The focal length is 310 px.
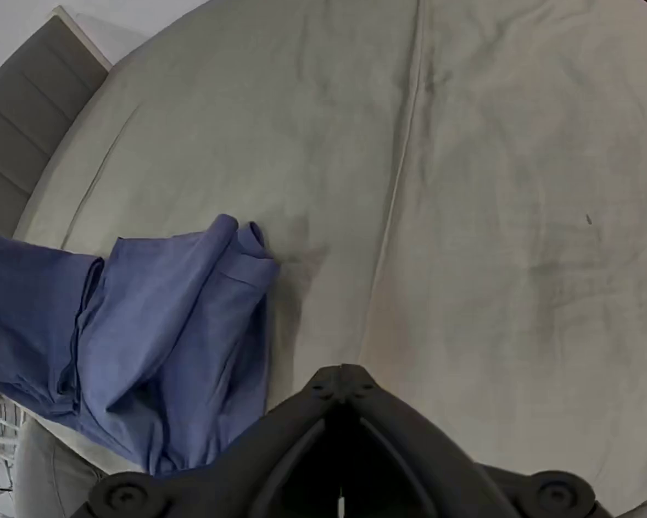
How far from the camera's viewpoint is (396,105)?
0.235m

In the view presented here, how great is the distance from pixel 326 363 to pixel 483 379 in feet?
0.283

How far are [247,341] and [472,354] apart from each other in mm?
130

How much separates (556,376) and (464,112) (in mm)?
195

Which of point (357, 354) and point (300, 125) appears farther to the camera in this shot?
point (300, 125)

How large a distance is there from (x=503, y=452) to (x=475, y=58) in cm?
31.0

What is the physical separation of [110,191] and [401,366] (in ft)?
1.387

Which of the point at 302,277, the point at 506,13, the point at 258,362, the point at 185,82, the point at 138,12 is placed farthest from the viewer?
the point at 138,12

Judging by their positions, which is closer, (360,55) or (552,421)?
(552,421)

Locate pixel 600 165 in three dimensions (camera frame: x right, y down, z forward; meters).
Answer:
(0.191, -0.062, 0.152)

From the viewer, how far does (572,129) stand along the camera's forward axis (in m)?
0.169

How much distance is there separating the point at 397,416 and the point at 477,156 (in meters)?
0.183

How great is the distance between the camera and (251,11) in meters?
0.496

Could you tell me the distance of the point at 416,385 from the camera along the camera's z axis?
15.0 centimetres

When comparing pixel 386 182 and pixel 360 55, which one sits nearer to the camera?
pixel 386 182

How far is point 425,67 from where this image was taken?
24.3 cm

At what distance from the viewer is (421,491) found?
0.164 feet

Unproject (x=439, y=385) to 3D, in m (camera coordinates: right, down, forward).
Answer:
(0.059, 0.066, 0.146)

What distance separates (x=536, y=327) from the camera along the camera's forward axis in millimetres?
138

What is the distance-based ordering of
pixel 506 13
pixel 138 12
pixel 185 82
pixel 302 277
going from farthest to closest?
1. pixel 138 12
2. pixel 185 82
3. pixel 506 13
4. pixel 302 277

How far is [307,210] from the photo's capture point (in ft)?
0.726

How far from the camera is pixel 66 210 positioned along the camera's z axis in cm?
41.5

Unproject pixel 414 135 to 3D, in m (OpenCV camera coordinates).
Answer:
(0.068, -0.093, 0.216)
